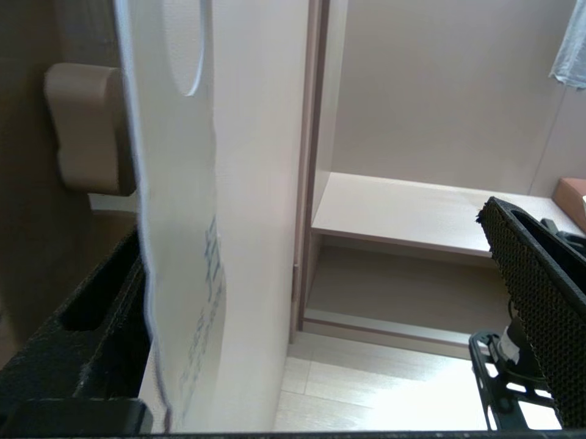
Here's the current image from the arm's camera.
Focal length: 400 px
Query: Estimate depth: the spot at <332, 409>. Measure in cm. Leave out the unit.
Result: 113
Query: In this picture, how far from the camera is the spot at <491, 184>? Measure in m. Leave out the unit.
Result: 1.58
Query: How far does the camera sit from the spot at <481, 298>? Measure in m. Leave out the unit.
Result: 1.61
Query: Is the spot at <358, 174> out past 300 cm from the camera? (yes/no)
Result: no
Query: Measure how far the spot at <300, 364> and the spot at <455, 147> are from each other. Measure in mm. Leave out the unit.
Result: 1008
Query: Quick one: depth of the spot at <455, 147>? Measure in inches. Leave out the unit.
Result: 61
